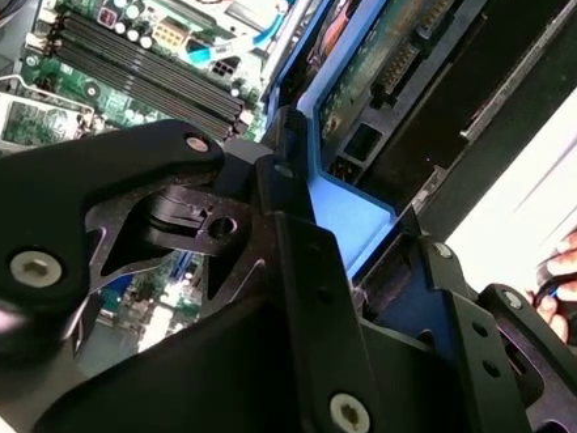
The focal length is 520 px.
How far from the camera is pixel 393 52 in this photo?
12.6cm

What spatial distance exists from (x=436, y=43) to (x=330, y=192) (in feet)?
0.14

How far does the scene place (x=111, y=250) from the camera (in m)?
0.10

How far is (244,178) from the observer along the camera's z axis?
0.12 metres

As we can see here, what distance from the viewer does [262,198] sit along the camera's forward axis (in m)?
0.11

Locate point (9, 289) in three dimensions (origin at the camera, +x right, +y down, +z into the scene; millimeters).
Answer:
(-34, 9, 63)

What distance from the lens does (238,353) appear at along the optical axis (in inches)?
2.95

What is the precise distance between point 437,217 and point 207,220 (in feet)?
0.44

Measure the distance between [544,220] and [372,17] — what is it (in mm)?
341

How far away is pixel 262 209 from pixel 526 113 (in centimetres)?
13.4

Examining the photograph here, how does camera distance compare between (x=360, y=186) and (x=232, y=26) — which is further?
(x=232, y=26)

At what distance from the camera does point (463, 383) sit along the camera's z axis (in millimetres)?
83

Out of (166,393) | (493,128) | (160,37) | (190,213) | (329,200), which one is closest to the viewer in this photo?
(166,393)

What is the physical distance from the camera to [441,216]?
0.22m

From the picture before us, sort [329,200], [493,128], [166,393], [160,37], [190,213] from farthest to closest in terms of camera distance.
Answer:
[160,37] > [493,128] > [329,200] > [190,213] > [166,393]

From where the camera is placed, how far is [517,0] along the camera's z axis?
0.361 feet

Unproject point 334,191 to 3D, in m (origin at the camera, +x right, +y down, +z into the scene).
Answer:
(0.011, -0.006, 0.128)

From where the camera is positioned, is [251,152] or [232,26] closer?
[251,152]

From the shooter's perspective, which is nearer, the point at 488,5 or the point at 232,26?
the point at 488,5

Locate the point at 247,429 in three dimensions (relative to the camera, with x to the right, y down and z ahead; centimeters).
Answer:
(-0.5, 2.7, 6.6)

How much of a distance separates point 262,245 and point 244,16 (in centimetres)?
27.8

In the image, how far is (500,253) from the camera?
43.8 cm

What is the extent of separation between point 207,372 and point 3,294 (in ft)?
0.09
